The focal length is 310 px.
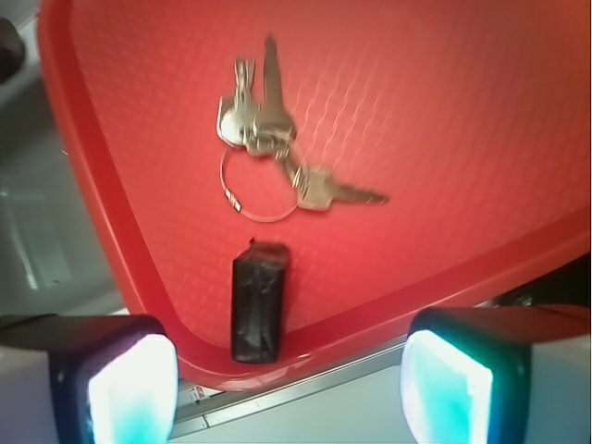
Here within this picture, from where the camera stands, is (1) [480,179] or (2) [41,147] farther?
(2) [41,147]

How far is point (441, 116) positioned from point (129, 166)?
7.42 inches

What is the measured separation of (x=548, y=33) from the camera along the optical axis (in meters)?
0.156

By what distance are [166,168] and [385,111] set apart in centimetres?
13.3

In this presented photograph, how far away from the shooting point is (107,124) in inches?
7.59

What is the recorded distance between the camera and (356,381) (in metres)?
0.174

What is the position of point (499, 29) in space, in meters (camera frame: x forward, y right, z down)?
(0.160, 0.126, -0.114)

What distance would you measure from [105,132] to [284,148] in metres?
0.119

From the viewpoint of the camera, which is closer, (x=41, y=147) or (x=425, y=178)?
(x=425, y=178)

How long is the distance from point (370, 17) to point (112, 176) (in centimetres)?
18.2

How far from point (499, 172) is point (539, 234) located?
42mm

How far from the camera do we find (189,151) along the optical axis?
0.605 feet

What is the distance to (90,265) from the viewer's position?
207 millimetres

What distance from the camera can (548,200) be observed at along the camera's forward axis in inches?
6.30

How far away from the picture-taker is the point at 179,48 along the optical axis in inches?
7.32

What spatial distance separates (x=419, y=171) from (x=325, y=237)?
64 mm

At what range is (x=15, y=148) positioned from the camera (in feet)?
0.708

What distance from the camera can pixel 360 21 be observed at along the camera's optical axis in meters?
0.170

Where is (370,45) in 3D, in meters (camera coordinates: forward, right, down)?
(0.169, 0.051, -0.103)

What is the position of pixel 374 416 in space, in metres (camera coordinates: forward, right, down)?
(0.175, 0.055, 0.113)
